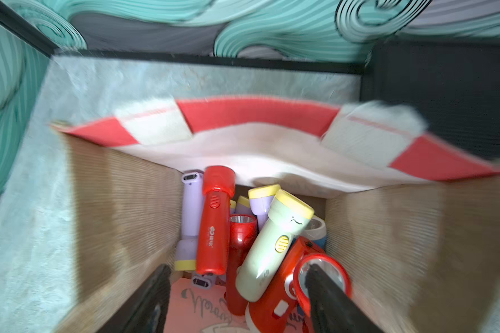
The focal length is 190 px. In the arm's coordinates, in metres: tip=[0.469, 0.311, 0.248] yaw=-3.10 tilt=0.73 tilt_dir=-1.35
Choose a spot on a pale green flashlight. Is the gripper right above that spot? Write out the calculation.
Pale green flashlight: at (275, 243)
Spot straight below the gripper: (252, 242)
Offset right in the picture ≈ 0.027 m
Offset up in the picture ≈ 0.002 m
Picture right, in the arm's axes = (cos(yaw), sin(yaw)) = (cos(-3.10), sin(-3.10)) = (-0.999, -0.042)
Picture up, in the arm's axes = (-sin(yaw), cos(yaw)) = (0.042, -0.999)
Move = offset right × picture right + offset up × picture up = 0.027 × (-0.999, -0.042) + 0.002 × (0.042, -0.999) = (-0.027, -0.003) m
Goal = tip + move = (0.469, 0.311) + (-0.027, -0.003) = (0.442, 0.308) m
Length of the move = √((-0.027)² + (-0.003)²) = 0.027 m
Lined up (within 0.02 m)? 0.027 ≥ 0.02, so no
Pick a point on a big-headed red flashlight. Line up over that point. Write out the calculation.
Big-headed red flashlight: at (281, 295)
Spot straight below the gripper: (252, 242)
Offset right in the picture ≈ 0.031 m
Offset up in the picture ≈ -0.050 m
Picture right, in the arm's axes = (cos(yaw), sin(yaw)) = (cos(-3.10), sin(-3.10)) = (-0.999, -0.042)
Picture up, in the arm's axes = (-sin(yaw), cos(yaw)) = (0.042, -0.999)
Move = offset right × picture right + offset up × picture up = 0.031 × (-0.999, -0.042) + (-0.050) × (0.042, -0.999) = (-0.033, 0.049) m
Goal = tip + move = (0.469, 0.311) + (-0.033, 0.049) = (0.436, 0.360) m
Length of the move = √((-0.033)² + 0.049²) = 0.059 m
Already lined up (within 0.02 m)? 0.059 ≥ 0.02, so no
